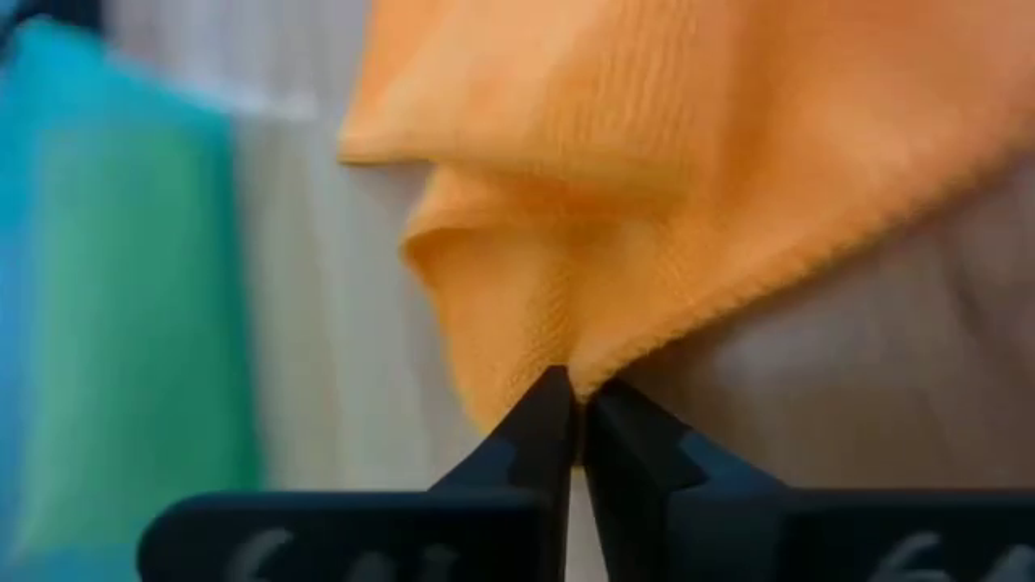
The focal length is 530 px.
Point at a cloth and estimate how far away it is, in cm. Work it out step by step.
Location: (138, 438)
Endpoints: (28, 301), (243, 301)
Span in pixels = 243 - 28 = 215 px
True span ≈ 6.9 cm
Depth = focal length * true span / span in pixels = 530 * 6.9 / 215 = 17.0 cm
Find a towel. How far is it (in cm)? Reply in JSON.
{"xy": [676, 144], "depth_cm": 9.0}
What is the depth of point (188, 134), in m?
0.19
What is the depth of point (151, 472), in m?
0.17
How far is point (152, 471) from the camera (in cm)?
17.1
